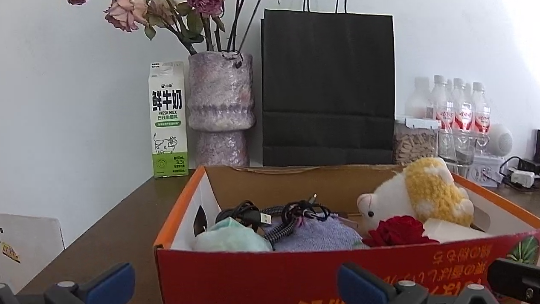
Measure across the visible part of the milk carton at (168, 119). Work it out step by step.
Actual span ≈ 7.2 cm
Endpoints: (150, 120), (186, 119)
Apparent span = √((186 - 150)² + (120 - 119)²) = 36 px
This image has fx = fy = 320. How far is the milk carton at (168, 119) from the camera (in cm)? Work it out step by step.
Depth = focal length × actual span / apparent span = 320 × 7.2 / 36 = 64.0 cm
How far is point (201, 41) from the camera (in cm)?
54.7
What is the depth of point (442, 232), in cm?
25.1
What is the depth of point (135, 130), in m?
0.719
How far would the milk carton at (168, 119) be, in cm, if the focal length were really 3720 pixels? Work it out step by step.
Depth = focal length × actual span / apparent span = 3720 × 7.2 / 36 = 744.0 cm
